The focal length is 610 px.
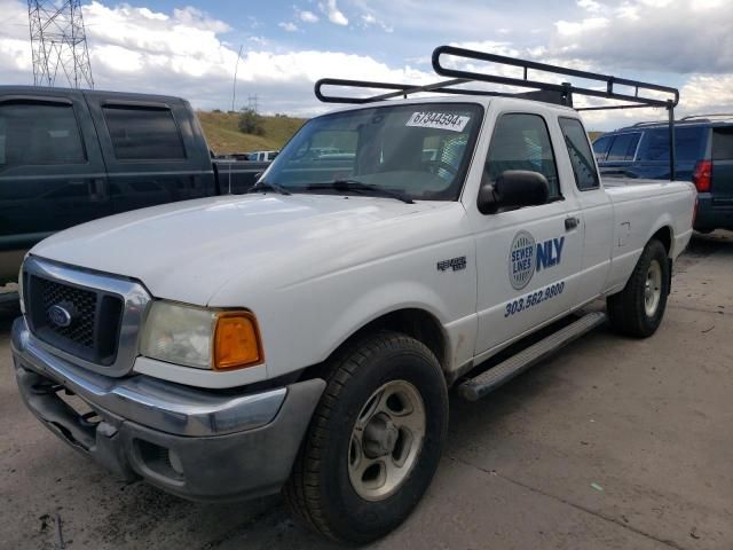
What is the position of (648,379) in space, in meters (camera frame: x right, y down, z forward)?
(1.99, 0.74, 4.30)

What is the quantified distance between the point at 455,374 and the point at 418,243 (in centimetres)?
77

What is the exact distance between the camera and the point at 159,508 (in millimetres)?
2799

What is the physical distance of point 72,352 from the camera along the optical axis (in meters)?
2.32

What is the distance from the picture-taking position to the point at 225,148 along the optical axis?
46125 mm

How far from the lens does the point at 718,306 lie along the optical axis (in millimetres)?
6227

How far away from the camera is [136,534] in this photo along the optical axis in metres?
2.61

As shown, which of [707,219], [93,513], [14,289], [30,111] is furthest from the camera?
[707,219]

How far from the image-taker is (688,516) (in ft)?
8.86

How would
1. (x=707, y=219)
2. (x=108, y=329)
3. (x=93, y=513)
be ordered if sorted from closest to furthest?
(x=108, y=329) → (x=93, y=513) → (x=707, y=219)

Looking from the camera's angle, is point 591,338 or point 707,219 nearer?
point 591,338

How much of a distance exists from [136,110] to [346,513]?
15.5 feet

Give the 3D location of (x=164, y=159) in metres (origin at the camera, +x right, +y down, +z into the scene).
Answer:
(-1.95, -1.11, 5.87)

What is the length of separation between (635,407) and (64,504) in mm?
3269

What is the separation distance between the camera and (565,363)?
465cm

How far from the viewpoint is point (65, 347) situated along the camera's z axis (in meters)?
2.36

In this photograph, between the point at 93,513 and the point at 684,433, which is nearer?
the point at 93,513

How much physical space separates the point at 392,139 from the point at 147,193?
3.17m

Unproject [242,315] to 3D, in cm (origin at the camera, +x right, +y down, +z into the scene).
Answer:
(-40, 13, 198)

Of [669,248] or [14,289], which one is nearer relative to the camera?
[669,248]

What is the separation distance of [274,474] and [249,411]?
0.26 m

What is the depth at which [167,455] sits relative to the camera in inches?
83.4

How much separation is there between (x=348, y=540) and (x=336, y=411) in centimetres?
59
